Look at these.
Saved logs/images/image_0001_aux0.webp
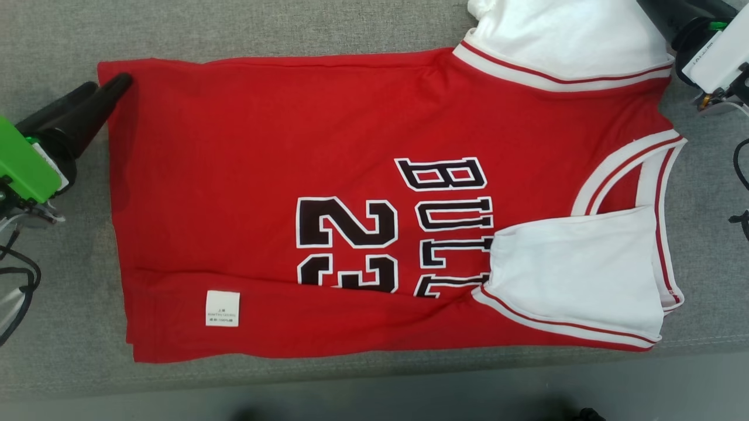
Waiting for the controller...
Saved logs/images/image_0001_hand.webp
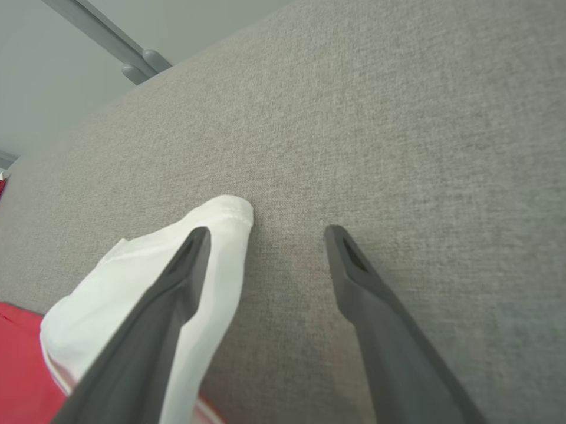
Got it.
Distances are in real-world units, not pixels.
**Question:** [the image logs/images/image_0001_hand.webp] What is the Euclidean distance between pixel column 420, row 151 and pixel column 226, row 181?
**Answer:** 0.10 m

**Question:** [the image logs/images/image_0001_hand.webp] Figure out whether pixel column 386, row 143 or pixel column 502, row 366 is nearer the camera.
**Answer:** pixel column 502, row 366

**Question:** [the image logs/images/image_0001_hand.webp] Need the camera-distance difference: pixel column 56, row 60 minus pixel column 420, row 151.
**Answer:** 0.47 m

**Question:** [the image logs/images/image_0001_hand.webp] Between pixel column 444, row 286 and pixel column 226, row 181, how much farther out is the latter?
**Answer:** 0.06 m

